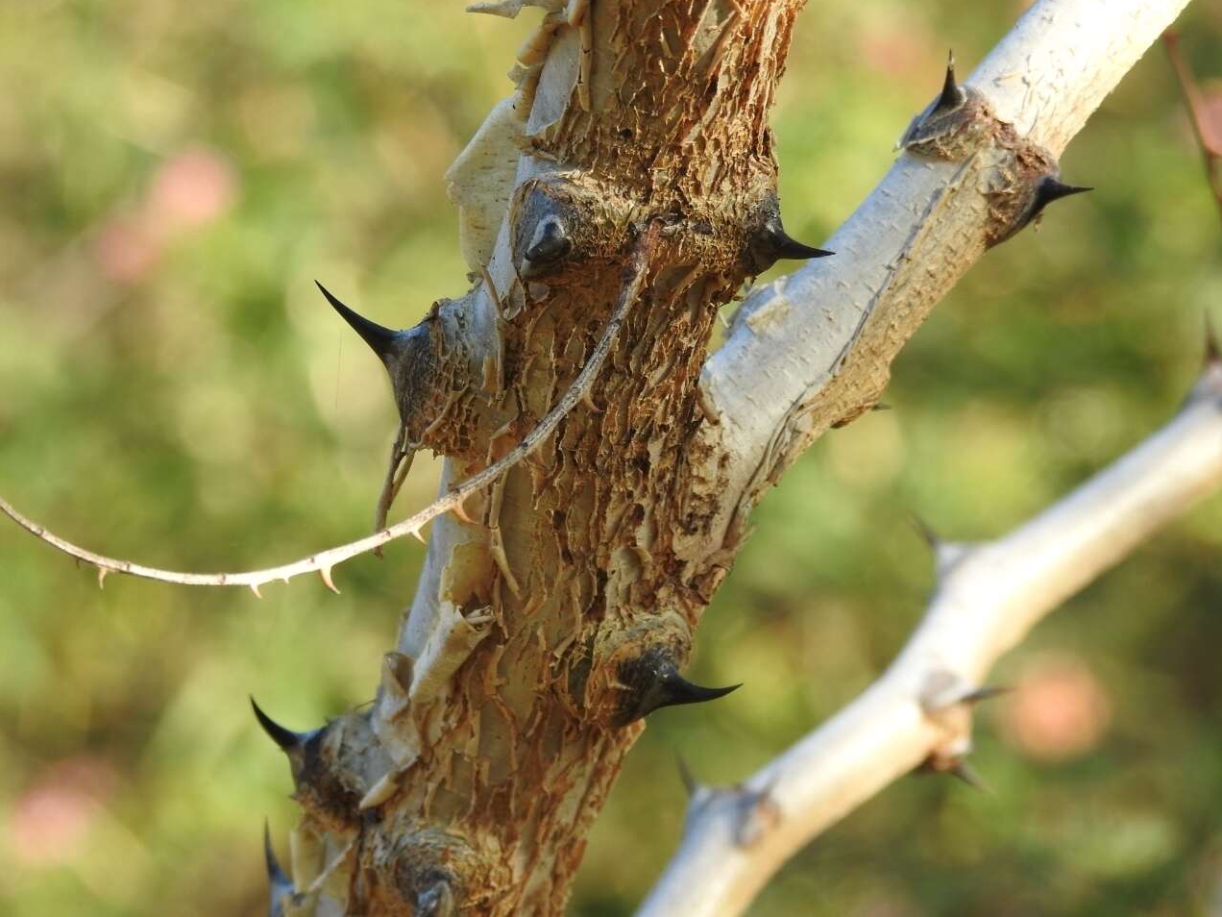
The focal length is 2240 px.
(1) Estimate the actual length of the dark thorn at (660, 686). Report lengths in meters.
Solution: 0.016 meters.
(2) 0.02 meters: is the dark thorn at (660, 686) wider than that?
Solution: No.
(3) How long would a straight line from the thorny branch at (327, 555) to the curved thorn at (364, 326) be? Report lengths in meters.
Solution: 0.036 meters.
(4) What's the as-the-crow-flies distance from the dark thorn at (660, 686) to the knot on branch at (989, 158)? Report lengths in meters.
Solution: 0.094 meters.
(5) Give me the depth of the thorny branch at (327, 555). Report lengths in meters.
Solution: 0.278 meters.
